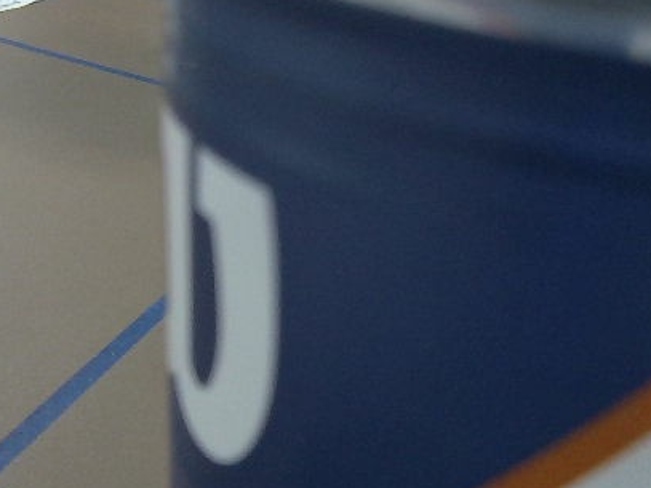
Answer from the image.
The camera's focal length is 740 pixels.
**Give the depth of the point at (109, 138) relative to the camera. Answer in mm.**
517

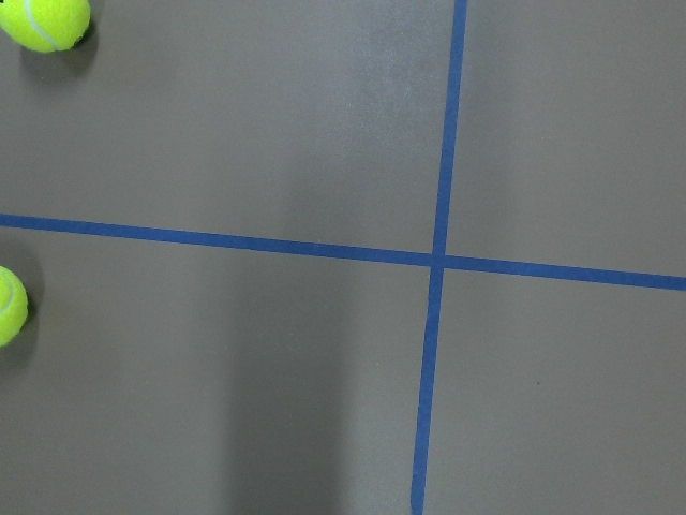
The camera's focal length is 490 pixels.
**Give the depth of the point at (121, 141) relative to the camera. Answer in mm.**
407

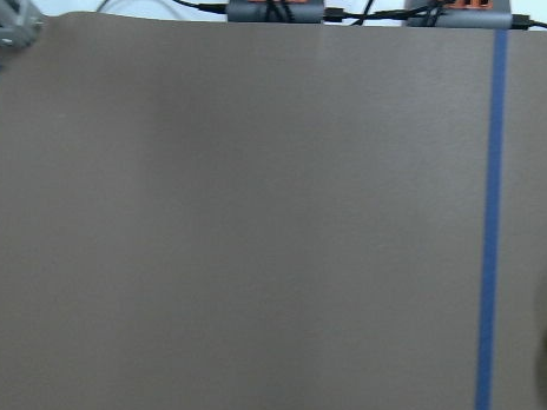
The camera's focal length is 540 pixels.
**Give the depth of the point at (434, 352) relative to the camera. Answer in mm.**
359

